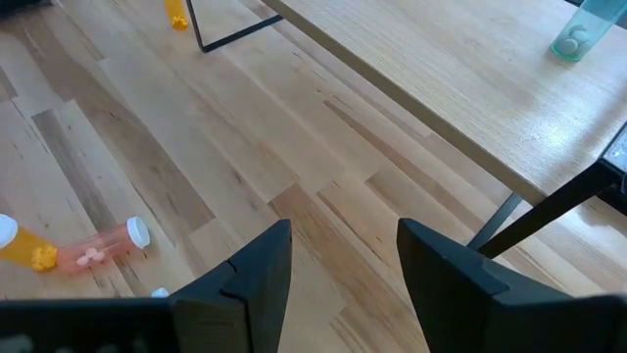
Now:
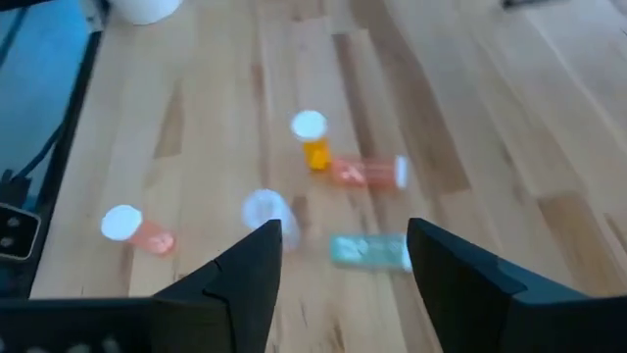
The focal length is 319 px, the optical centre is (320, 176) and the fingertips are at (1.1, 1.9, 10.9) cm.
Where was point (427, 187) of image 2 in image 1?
[174, 232]
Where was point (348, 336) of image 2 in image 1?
out of view
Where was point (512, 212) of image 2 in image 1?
[253, 221]
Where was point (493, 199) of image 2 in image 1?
[235, 217]
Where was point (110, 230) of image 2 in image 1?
out of view
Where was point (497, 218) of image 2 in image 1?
[242, 232]
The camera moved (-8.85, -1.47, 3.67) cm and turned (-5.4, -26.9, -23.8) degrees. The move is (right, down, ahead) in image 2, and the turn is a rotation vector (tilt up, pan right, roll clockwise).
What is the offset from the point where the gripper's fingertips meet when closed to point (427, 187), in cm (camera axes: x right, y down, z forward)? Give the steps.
Same point in image 1: (174, 232)
Lens distortion: small
With the camera's turn undone = (174, 232) rotated by (5.4, 26.9, 23.8) degrees = (326, 170)
Shift in x = 326 − 427 = -101 px
Pixels from centre = 326 − 320 = 6 px
Depth = (focal length × move right − pixels from centre × move ahead) ÷ shift = (319 × (-8.85) − 6 × 3.67) ÷ (-101) = (-2823.15 − 22.02) ÷ (-101) = -2845.17 ÷ (-101) = 28.2 cm
Right of the camera = (x − centre x) × depth ÷ focal length = (427 − 320) × 28.2 ÷ 319 = 9.5 cm
Down from the camera = (y − centre y) × depth ÷ focal length = (187 − 176) × 28.2 ÷ 319 = 1.0 cm
Offset = (right, down, depth) − fingertips = (9.5, 1.0, 28.2) − (1.1, 1.9, 10.9) = (8.4, -0.9, 17.3) cm
Would the fingertips close on that exact spot? no
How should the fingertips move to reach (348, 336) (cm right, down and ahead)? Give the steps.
Same point in image 1: out of view, so can't triangulate
Depth by eye ≈ 23.3 cm
Right of the camera = (x − centre x) × depth ÷ focal length = (348 − 320) × 23.3 ÷ 319 = 2.0 cm
Down from the camera = (y − centre y) × depth ÷ focal length = (336 − 176) × 23.3 ÷ 319 = 11.7 cm
Offset = (right, down, depth) − fingertips = (2.0, 11.7, 23.3) − (1.1, 1.9, 10.9) = (0.9, 9.8, 12.4) cm
Would the fingertips close on that exact spot? no
